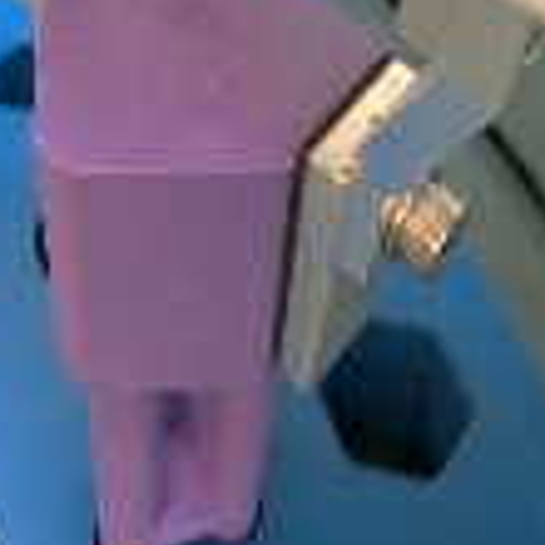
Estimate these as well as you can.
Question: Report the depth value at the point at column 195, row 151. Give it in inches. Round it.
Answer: Its depth is about 4 inches.

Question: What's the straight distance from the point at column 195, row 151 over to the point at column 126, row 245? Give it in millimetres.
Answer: Somewhere around 16 millimetres.

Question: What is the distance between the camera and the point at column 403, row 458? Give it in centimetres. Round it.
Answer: Around 27 centimetres.

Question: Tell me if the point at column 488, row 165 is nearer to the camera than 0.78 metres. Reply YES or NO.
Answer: YES.

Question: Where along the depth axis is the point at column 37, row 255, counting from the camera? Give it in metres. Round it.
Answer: It's about 0.25 metres away.

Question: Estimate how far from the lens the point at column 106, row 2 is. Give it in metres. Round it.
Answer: Roughly 0.13 metres from the viewpoint.

